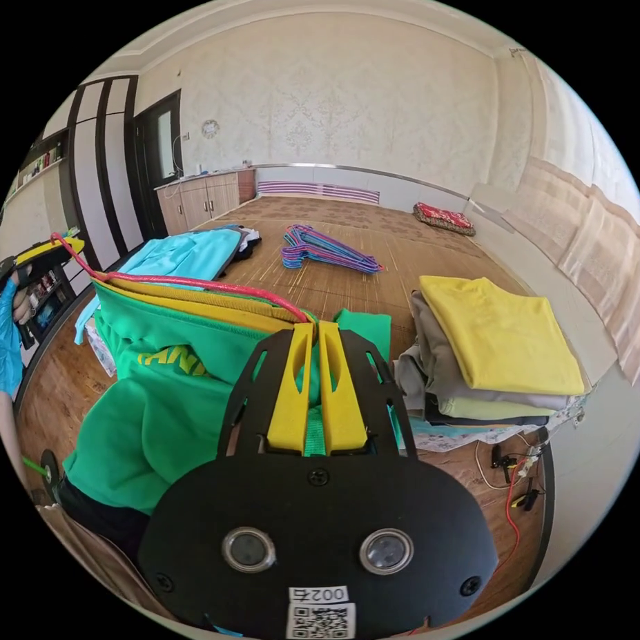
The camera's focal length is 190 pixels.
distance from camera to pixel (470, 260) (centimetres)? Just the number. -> 114.3
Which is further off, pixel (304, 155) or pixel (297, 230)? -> pixel (304, 155)
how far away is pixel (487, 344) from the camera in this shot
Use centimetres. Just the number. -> 21.2
